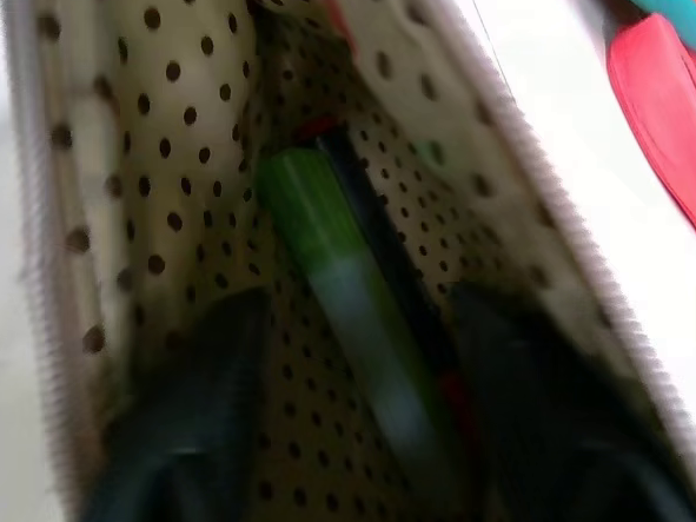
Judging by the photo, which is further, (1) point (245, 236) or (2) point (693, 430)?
(1) point (245, 236)

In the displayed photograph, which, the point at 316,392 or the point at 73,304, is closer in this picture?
the point at 73,304

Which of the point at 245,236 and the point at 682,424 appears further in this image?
the point at 245,236

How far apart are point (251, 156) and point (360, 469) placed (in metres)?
0.070

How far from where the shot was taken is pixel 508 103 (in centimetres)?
5.7

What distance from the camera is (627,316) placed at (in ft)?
0.168

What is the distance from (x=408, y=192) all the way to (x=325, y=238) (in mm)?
36

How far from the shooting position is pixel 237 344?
6.3 centimetres

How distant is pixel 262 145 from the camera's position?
0.100 metres

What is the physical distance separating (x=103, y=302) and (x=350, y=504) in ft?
0.199

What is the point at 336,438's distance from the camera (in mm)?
98

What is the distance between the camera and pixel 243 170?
0.095 m

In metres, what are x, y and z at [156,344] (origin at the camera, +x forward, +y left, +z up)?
(0.063, 0.026, -0.012)

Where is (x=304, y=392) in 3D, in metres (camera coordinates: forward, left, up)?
(0.100, 0.009, -0.029)

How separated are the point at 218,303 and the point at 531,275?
4.6cm

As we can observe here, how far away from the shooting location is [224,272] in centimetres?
9.6

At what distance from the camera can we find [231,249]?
3.84 inches

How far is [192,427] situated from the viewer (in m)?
0.053

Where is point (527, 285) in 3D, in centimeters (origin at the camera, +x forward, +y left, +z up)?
(6.2, -2.4, -0.3)

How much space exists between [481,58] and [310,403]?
0.242 feet
